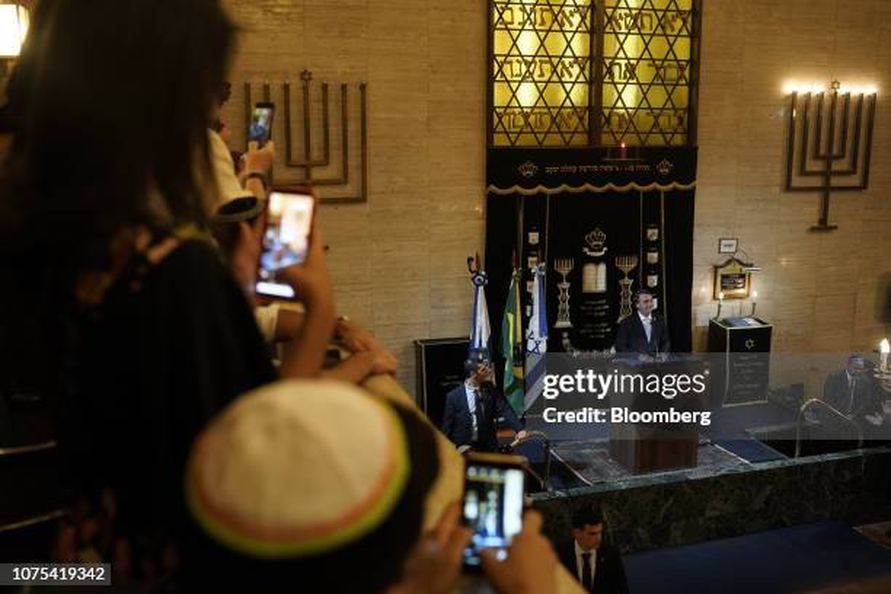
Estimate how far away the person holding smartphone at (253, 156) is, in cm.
197.2
